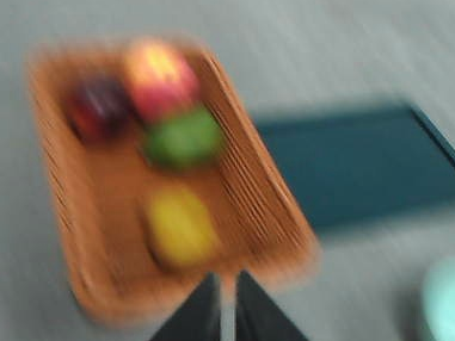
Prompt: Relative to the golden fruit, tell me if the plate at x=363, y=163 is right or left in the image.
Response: right

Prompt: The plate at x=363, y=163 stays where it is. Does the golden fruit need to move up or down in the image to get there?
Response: up

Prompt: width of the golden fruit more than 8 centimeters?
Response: No.

